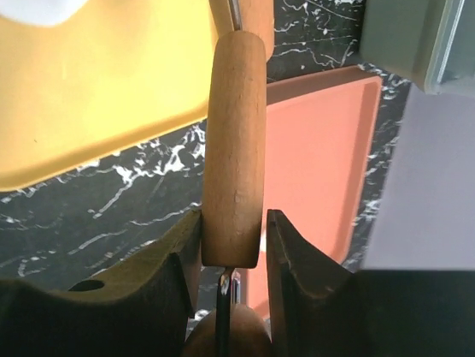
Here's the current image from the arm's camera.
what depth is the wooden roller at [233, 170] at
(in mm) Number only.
135
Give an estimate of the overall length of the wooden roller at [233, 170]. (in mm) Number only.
93
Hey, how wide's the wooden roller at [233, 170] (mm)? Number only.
22
